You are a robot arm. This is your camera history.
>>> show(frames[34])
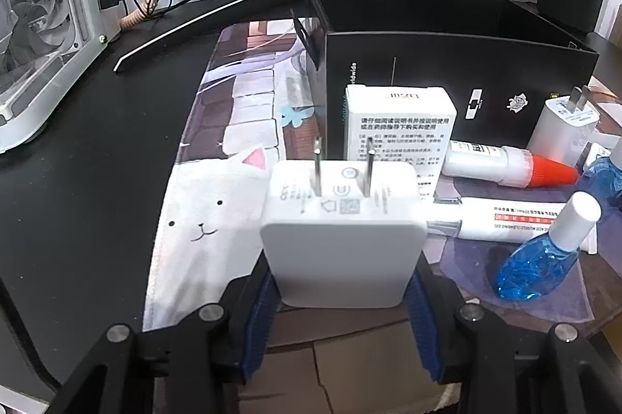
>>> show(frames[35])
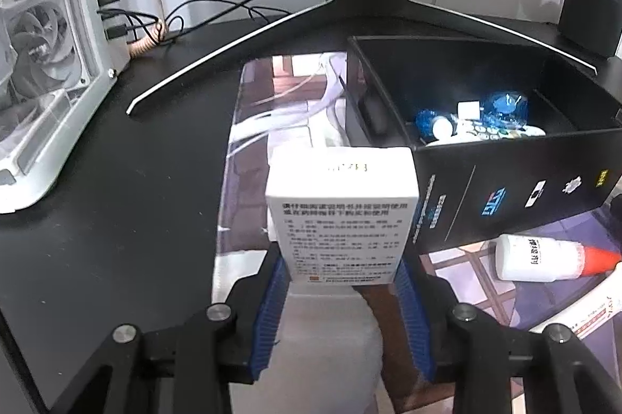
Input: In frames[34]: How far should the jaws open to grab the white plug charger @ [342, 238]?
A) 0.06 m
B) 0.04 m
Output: B)
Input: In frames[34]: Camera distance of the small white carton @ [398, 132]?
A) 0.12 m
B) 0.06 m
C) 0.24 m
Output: A)
